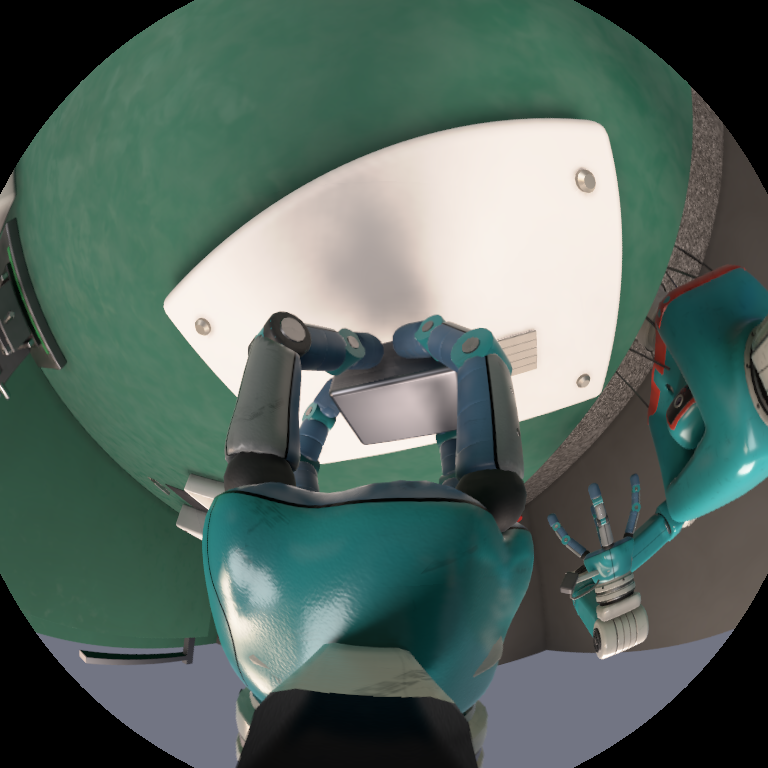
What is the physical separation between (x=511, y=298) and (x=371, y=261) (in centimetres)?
9.7

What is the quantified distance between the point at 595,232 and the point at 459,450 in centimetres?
18.1

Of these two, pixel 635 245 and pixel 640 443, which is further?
pixel 640 443

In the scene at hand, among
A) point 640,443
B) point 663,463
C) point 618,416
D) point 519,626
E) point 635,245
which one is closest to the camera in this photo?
point 635,245

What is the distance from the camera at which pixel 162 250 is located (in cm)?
15.5

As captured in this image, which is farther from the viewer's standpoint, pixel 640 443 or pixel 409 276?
pixel 640 443

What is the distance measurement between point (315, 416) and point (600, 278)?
8.59 inches

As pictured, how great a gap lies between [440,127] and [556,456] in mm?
2325

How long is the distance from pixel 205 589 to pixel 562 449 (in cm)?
286.1

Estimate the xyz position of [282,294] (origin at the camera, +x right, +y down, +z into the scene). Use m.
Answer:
(-0.070, -0.061, 0.160)

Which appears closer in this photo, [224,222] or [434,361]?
[434,361]

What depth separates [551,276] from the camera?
0.459 ft

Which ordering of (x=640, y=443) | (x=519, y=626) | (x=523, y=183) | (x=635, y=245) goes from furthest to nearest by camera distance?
(x=519, y=626), (x=640, y=443), (x=635, y=245), (x=523, y=183)

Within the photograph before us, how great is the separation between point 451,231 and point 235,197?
16.0cm

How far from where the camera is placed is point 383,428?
129 mm

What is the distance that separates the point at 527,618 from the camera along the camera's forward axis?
155.0 centimetres

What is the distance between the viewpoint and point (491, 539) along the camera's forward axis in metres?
0.032

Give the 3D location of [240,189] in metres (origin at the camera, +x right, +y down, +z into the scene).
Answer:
(-0.107, -0.145, 0.132)

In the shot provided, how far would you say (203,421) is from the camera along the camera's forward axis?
0.330 m

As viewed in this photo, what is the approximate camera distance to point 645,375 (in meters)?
1.133

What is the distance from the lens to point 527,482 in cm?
209.9

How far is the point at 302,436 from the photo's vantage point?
0.121 metres

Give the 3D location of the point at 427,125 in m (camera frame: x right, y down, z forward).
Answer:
(0.028, -0.167, 0.105)
